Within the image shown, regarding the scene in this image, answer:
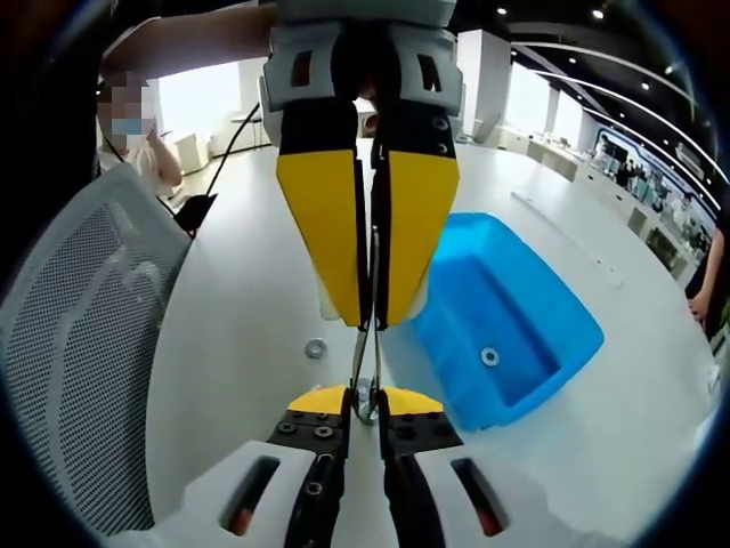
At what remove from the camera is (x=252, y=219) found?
297mm

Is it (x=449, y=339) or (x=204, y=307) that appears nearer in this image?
(x=449, y=339)

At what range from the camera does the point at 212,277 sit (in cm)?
21.3

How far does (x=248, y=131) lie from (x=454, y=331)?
14.978 ft

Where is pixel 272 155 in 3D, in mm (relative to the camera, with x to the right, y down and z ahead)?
(-259, -337, 560)

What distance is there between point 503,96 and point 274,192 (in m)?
4.656

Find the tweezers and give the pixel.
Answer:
(359, 349)

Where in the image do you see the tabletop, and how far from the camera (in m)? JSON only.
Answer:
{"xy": [245, 331], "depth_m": 0.171}

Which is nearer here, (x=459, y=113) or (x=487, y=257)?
(x=459, y=113)

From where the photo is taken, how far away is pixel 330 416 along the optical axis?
7.7 centimetres

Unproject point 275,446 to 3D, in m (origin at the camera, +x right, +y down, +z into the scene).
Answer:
(-0.027, 0.049, 0.055)

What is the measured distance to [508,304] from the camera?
0.195 m

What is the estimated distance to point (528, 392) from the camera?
0.133m

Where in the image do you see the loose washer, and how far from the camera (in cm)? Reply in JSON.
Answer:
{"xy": [316, 348], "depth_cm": 16.4}

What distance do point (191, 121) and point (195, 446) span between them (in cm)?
490.0

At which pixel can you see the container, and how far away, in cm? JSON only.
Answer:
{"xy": [530, 299], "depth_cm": 17.8}

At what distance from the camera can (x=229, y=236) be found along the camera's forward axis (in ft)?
0.879

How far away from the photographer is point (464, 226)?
21.4cm

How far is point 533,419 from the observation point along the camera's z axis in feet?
0.390

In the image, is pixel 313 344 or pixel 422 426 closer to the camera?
pixel 422 426

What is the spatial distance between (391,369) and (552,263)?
260 millimetres
